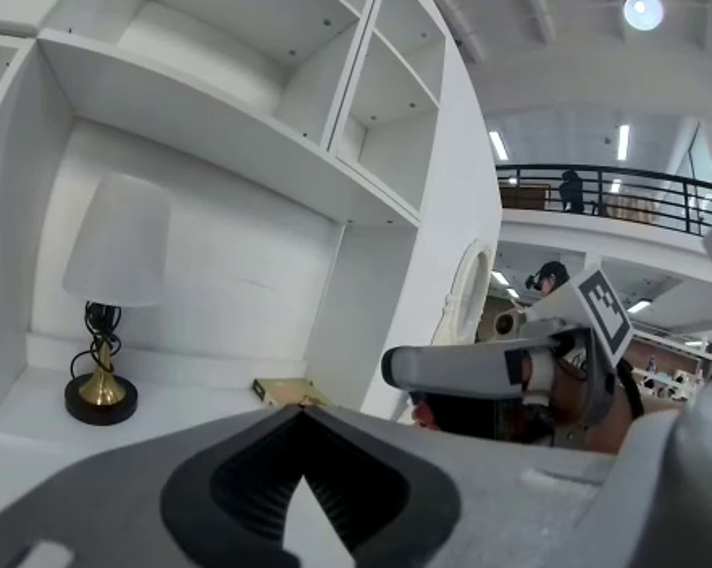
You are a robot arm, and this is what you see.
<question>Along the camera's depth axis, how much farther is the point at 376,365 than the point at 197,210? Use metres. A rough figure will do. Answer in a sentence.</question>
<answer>Behind the point at 197,210, at a greater camera distance, sits the point at 376,365, by 0.13 m.</answer>
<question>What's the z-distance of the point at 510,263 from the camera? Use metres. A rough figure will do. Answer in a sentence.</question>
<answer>The point at 510,263 appears at a camera distance of 4.34 m.</answer>
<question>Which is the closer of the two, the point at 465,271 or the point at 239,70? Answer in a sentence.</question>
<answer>The point at 465,271 and the point at 239,70 differ in depth, and the closer of them is the point at 239,70.</answer>
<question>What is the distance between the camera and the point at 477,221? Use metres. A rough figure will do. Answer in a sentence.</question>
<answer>From where the picture was taken, the point at 477,221 is about 1.54 m away.</answer>
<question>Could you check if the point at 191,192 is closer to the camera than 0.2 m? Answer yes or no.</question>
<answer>no</answer>
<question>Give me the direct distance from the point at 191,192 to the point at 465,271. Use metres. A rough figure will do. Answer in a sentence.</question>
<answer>The segment joining the point at 191,192 and the point at 465,271 has a length of 1.39 m.</answer>
